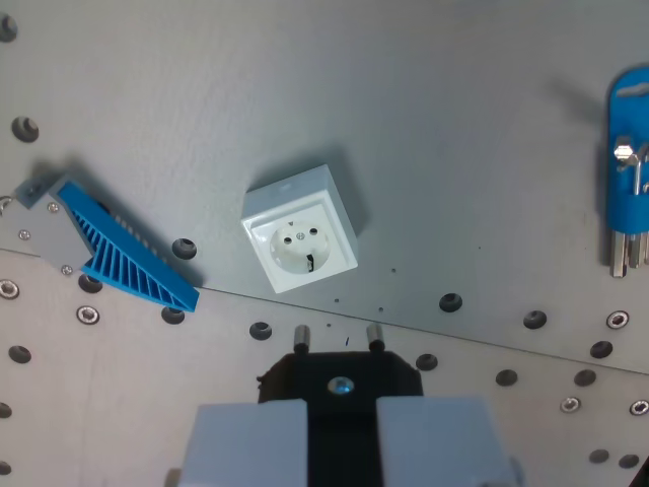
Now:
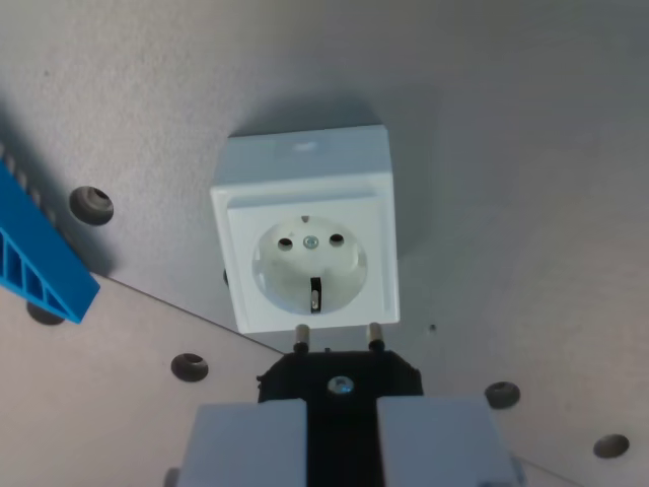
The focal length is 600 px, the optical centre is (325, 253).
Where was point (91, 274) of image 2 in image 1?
[193, 287]
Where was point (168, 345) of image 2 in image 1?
[245, 320]
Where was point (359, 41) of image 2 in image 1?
[298, 126]
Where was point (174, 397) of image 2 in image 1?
[257, 352]
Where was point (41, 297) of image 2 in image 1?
[170, 302]
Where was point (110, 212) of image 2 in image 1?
[194, 250]
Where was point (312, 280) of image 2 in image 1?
[307, 256]
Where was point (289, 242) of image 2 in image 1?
[289, 239]
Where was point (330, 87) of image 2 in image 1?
[291, 153]
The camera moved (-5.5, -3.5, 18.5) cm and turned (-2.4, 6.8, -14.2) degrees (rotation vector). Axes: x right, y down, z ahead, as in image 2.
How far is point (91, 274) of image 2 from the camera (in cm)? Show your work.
Match in image 1: (193, 287)
Lens distortion: small
Without the rotation = (193, 287) rotated by (2.4, -6.8, 14.2) degrees = (115, 219)
Parallax in y = 219 - 274 = -55 px
Pixels from centre = 219 - 253 = -34 px
Depth = (focal length * move down - pixels from centre * move ahead) / parallax = (600 * (-3.5) - (-34) * 18.5) / (-55) = (-2100 - (-629)) / (-55) = -1471 / (-55) = 26.7 cm
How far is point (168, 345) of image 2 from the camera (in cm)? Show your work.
Match in image 1: (245, 320)
Lens distortion: small
Without the rotation = (245, 320) rotated by (2.4, -6.8, 14.2) degrees = (161, 265)
Parallax in y = 265 - 345 = -80 px
Pixels from centre = 265 - 253 = 12 px
Depth = (focal length * move down - pixels from centre * move ahead) / parallax = (600 * (-3.5) - 12 * 18.5) / (-80) = (-2100 - 222) / (-80) = -2322 / (-80) = 29.0 cm
